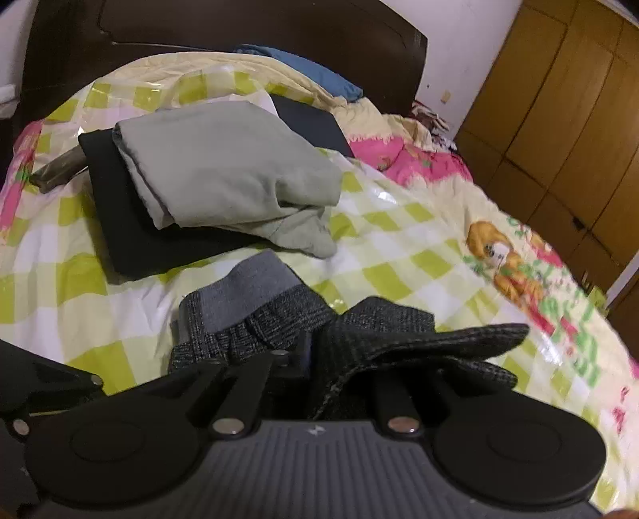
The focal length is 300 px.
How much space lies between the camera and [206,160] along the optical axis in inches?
10.79

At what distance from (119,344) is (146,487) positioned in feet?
0.624

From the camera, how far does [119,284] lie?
0.228 metres

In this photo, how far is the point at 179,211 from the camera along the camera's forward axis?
23.5 centimetres

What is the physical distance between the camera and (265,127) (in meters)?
0.340

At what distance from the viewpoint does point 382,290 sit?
34.4cm

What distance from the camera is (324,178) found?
32.9 cm

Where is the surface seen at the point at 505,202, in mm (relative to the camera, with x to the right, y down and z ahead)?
(1374, -482, 1809)

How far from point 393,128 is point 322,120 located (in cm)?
46.3

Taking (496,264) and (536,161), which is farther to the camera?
(536,161)

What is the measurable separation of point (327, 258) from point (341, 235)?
0.203ft

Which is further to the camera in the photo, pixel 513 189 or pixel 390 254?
pixel 513 189

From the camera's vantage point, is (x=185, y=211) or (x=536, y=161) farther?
(x=536, y=161)

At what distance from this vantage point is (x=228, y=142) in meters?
0.299

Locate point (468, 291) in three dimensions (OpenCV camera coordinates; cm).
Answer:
(22.5, 3.4, 39.7)

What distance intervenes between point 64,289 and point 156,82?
0.466 metres

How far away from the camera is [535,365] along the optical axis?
370mm

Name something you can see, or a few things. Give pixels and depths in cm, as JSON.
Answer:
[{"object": "dark headboard", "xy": [239, 28], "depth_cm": 60.2}, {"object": "grey-green folded garment", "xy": [224, 175], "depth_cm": 26.6}, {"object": "bed", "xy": [399, 239], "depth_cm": 45.8}, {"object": "dark grey pants", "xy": [248, 319], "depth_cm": 20.2}]
